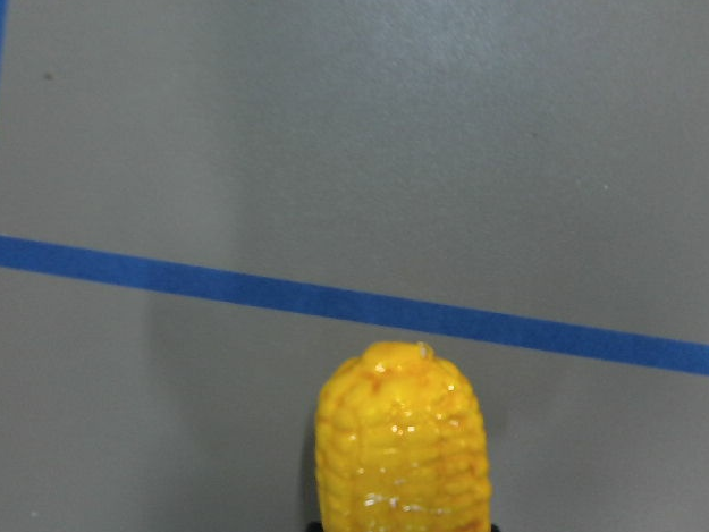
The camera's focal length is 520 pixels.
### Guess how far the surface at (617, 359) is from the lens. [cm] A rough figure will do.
Approx. 17 cm

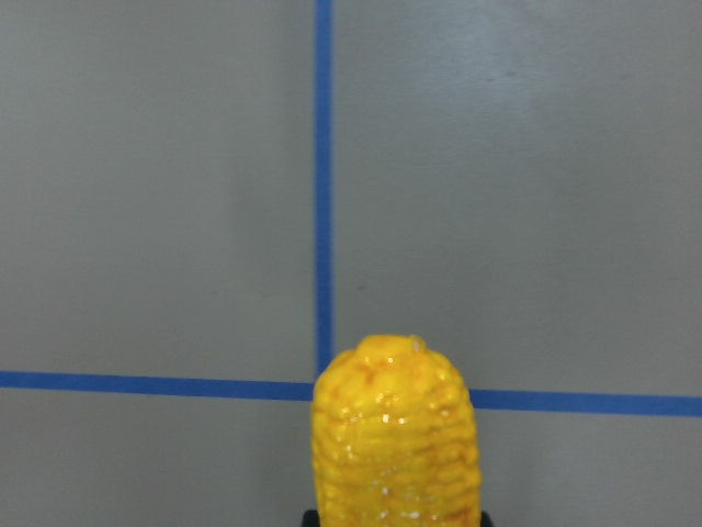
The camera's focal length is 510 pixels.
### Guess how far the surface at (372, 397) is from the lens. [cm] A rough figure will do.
Approx. 15 cm

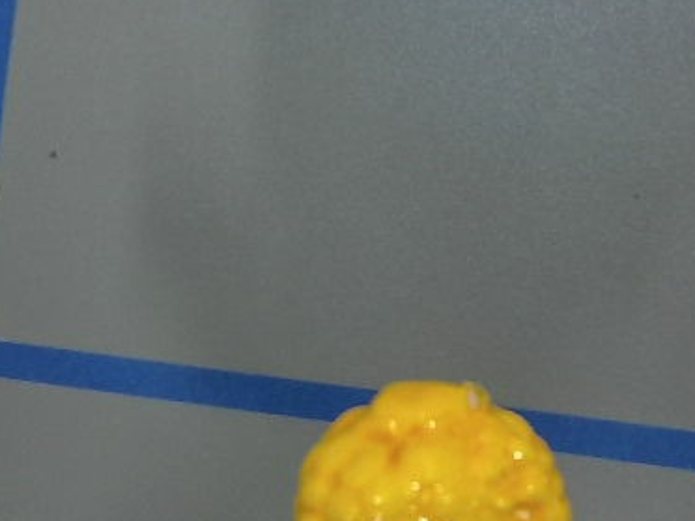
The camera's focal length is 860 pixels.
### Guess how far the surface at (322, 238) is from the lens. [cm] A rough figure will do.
Approx. 23 cm

